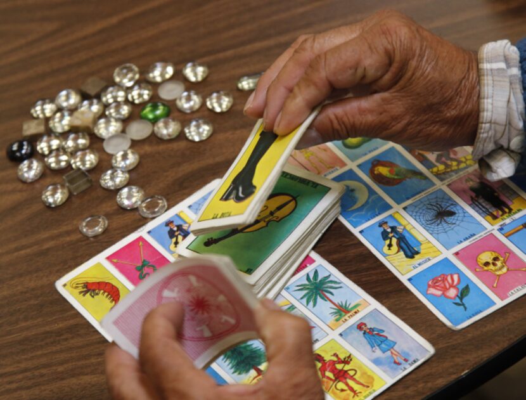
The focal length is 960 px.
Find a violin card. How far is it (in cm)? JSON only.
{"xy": [270, 225], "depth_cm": 53.0}
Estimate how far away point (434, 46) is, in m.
0.53
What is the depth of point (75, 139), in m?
0.61
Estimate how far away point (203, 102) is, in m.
0.62
